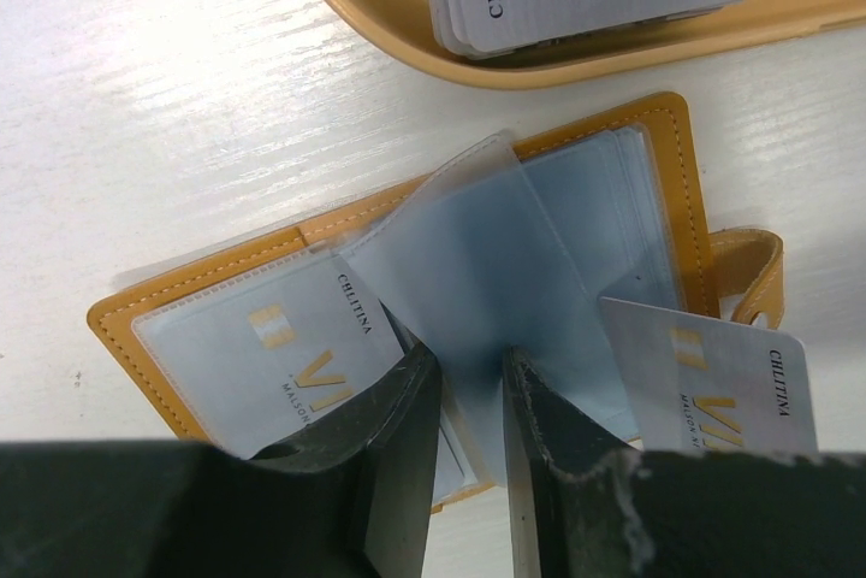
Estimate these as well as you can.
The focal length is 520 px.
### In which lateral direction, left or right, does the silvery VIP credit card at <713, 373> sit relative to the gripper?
right

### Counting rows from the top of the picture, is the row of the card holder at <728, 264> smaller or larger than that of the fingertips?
smaller

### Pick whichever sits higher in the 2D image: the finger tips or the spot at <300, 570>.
the finger tips

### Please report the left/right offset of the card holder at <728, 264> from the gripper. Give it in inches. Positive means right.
2.9

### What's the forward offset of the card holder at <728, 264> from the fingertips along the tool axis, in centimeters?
1.9

